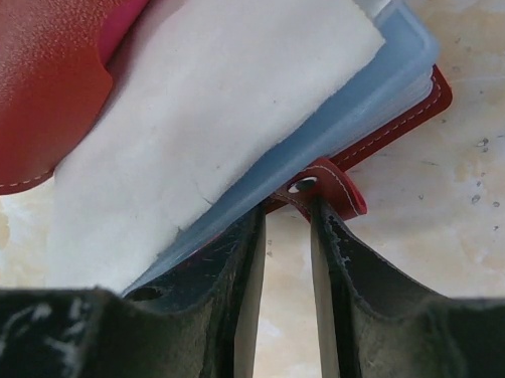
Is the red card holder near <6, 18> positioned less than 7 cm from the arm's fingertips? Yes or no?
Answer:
no
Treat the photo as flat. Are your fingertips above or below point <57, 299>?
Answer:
above
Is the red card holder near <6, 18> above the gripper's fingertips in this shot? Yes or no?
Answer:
yes
